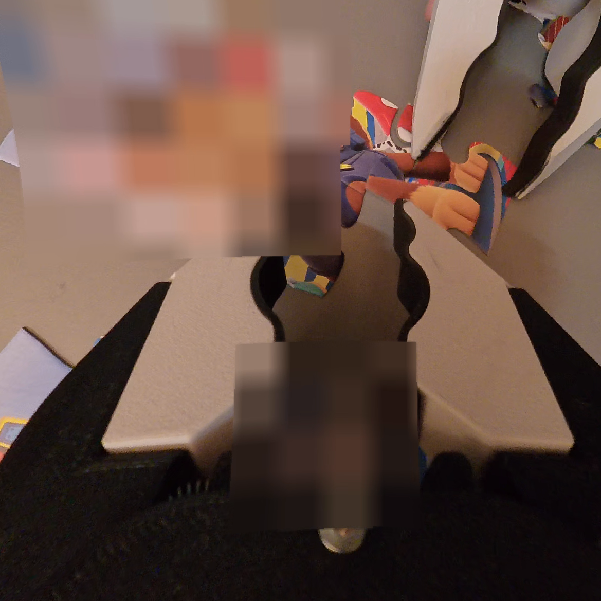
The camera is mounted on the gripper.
### Depth estimate for the point at (369, 93), please. Report lengths in millimetres. Number only.
161

### Which has the larger depth value, the point at (593, 66) or the point at (506, 436)?
point at (593, 66)

### is the camera less than 59 mm away from the point at (68, 351)
Reply YES or NO.
NO.

### Between the point at (593, 66) and the point at (68, 430), how far is it? Report lengths in millimetres. Number only.
174

### Need depth of the point at (68, 430) from the camera. Report lengths in millimetres. Number only.
73

### How far is the point at (564, 20) to the point at (562, 302)? Report lengths in millimetres. Number only.
144

